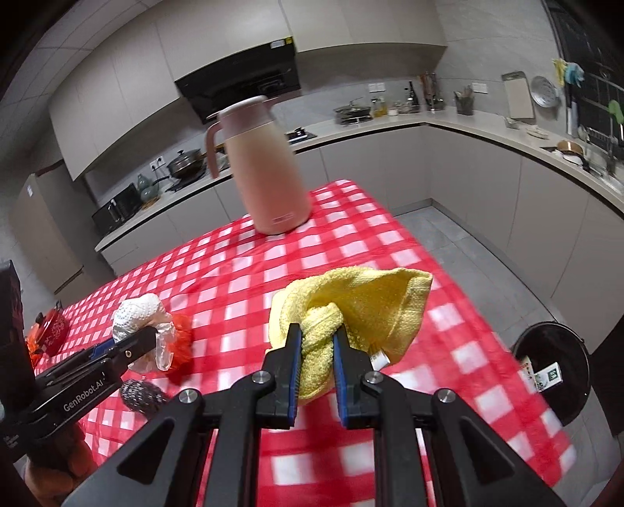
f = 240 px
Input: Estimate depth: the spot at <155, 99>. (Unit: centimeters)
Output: about 111.6 cm
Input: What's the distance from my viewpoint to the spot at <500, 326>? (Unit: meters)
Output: about 0.965 m
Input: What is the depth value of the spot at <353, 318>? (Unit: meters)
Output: about 0.116 m
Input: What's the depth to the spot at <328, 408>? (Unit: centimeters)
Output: about 19.5 cm
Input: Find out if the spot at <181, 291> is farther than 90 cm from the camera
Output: no
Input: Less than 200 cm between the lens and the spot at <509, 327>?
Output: yes
